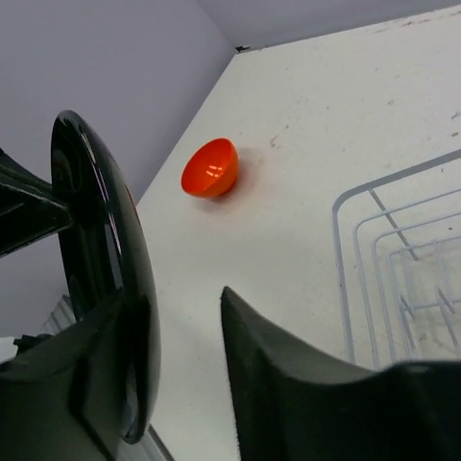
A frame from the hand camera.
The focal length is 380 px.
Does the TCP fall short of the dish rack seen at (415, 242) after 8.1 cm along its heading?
yes
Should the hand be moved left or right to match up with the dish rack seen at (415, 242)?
Hmm, right.
